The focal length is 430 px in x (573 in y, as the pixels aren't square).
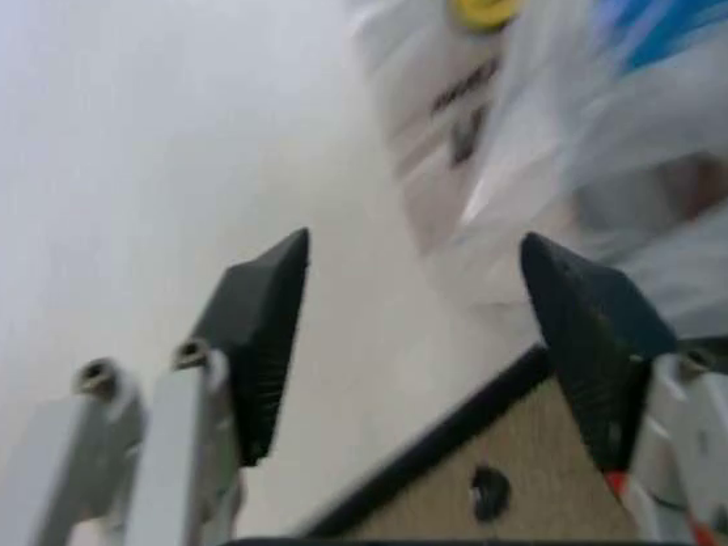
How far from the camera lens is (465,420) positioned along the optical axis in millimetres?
569

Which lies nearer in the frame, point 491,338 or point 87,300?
point 87,300

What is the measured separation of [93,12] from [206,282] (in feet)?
0.629

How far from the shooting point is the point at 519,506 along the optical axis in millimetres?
500

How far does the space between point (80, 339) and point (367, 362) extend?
291 mm

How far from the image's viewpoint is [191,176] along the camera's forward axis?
39.0 cm

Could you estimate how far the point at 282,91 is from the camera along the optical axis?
385mm

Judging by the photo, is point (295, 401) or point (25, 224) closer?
point (25, 224)

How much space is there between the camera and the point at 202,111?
1.228 ft

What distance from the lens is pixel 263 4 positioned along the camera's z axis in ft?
1.175

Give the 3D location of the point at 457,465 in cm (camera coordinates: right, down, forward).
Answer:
(12.4, 19.0, 56.1)

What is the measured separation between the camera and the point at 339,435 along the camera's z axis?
534mm

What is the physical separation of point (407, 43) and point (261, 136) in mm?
150

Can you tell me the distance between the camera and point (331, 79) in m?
0.392

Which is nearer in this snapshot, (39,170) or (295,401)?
(39,170)

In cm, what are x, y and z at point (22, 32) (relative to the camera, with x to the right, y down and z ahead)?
(-25.7, -13.6, 32.5)

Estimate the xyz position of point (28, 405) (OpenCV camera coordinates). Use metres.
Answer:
(-0.323, 0.095, 0.422)

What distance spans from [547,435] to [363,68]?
405 mm

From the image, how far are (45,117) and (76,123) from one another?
2.1 cm

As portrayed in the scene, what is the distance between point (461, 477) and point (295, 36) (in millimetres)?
437

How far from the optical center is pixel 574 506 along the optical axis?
477 millimetres
